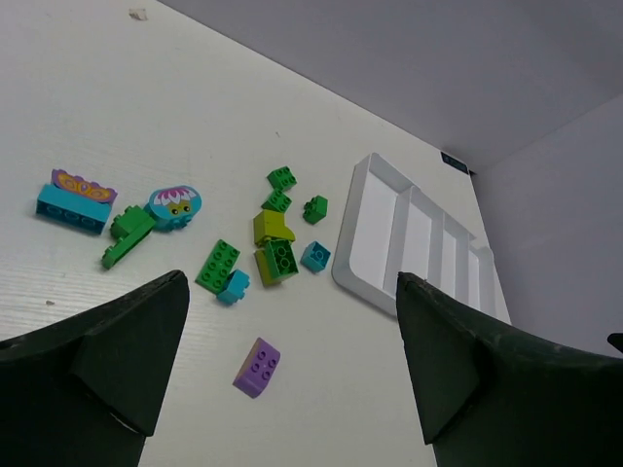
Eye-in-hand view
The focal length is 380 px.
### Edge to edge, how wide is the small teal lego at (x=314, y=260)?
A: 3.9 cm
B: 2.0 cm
A

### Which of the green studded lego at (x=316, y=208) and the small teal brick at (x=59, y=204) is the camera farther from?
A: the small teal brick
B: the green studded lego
B

